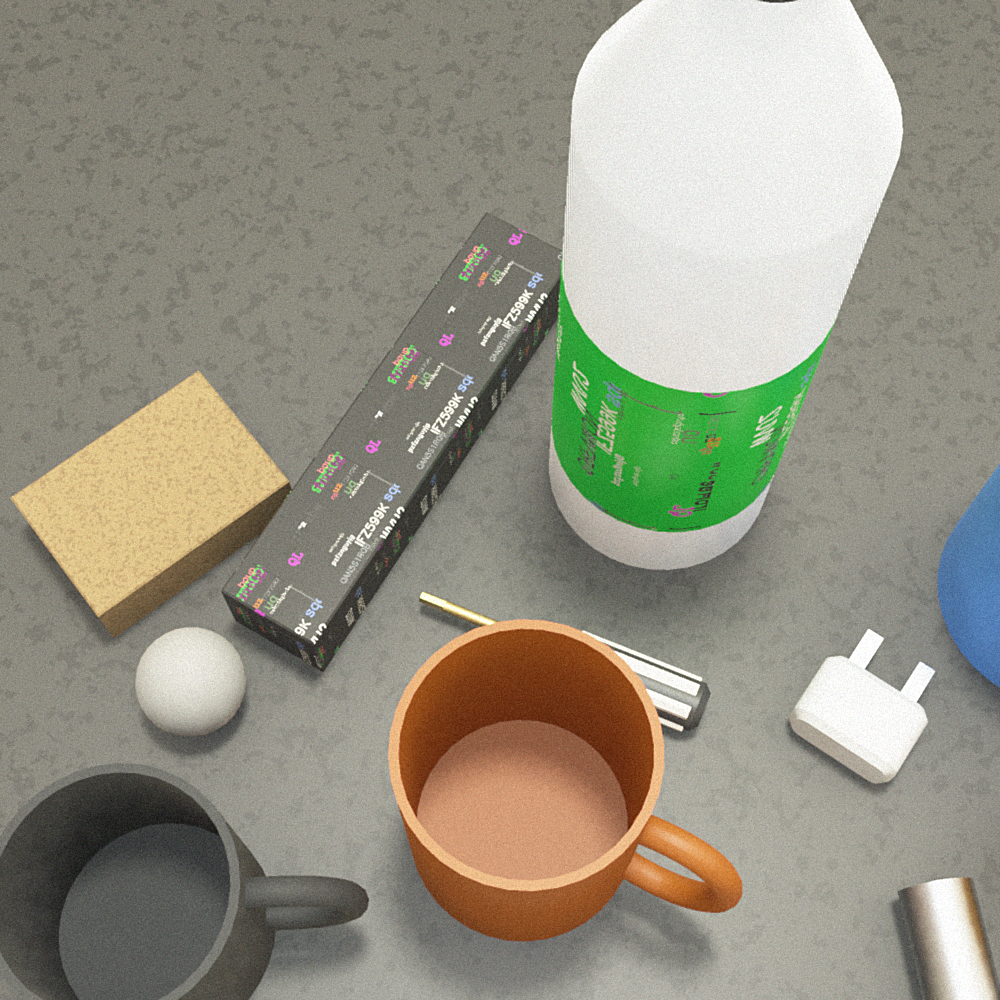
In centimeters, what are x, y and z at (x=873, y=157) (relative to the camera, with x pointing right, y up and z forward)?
(9.6, 8.8, 41.0)

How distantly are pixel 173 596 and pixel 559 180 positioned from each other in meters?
0.244

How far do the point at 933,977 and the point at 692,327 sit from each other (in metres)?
0.251

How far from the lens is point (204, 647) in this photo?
575 mm

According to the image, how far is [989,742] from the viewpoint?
599 millimetres

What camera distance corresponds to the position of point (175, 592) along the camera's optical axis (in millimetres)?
619

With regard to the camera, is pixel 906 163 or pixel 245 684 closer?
pixel 245 684

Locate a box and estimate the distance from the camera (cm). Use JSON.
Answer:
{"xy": [155, 502], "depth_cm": 60.6}

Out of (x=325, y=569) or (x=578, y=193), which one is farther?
(x=325, y=569)

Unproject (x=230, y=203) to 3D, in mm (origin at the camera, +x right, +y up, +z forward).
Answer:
(-116, 128, 690)

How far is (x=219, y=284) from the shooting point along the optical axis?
67.4cm

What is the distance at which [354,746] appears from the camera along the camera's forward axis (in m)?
0.598

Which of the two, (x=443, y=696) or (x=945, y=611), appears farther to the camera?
(x=945, y=611)

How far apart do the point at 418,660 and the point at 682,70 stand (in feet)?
0.946

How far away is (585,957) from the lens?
56.9 centimetres

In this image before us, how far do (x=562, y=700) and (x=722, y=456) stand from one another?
10.5 cm

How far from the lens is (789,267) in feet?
1.373

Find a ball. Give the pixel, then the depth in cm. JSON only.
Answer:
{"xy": [190, 681], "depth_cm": 56.8}

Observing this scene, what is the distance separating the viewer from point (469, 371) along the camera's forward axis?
0.618 metres
